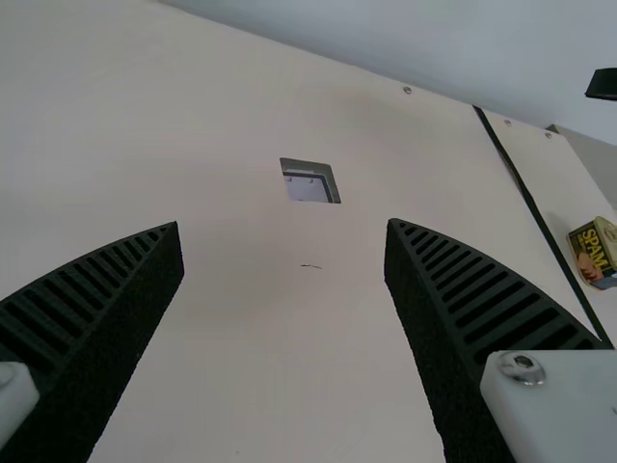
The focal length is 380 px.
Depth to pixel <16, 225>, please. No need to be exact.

About 24 cm

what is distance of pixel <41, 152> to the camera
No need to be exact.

About 27 cm

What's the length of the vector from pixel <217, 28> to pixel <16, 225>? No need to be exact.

About 32 cm

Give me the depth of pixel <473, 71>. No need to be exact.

About 66 cm

